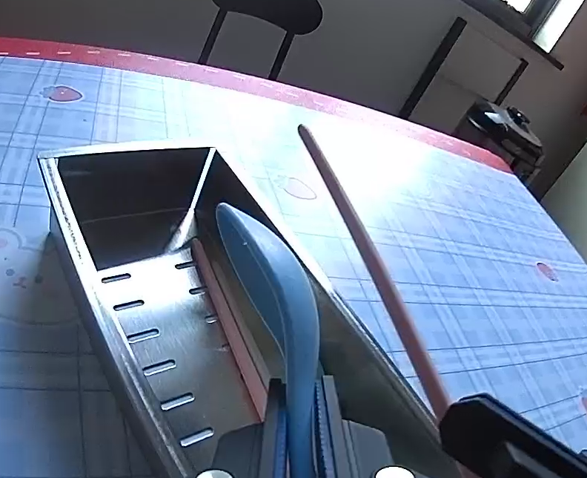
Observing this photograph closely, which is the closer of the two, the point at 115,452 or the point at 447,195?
the point at 115,452

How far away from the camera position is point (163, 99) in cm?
33.0

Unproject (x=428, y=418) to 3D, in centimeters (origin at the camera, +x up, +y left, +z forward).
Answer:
(-6.5, -5.0, 15.5)

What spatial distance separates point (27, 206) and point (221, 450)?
17.6 cm

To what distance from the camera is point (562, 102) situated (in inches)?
61.18

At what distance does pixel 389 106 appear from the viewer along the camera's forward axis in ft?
4.60

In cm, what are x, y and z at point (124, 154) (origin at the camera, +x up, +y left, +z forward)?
(4.0, 7.8, 19.9)

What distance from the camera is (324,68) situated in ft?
4.07

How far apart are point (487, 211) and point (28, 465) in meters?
0.44

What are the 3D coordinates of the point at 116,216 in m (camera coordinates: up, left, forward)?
(0.013, 0.088, 0.218)

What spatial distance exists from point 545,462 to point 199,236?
190mm

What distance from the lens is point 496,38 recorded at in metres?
1.30

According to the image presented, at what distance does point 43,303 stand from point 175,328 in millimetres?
58

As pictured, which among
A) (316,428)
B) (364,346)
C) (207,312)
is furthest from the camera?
(207,312)

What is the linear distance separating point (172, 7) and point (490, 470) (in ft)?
3.66

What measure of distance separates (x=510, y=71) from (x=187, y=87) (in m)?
1.41

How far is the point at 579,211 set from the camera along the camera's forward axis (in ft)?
5.13

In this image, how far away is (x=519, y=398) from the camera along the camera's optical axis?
0.814 feet

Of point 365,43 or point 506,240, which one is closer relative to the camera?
point 506,240

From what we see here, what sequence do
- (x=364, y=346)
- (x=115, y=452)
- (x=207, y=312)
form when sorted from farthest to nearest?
(x=207, y=312)
(x=364, y=346)
(x=115, y=452)

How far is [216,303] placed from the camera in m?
0.21

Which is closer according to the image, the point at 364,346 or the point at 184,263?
the point at 364,346

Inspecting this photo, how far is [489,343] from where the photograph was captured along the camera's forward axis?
276 millimetres
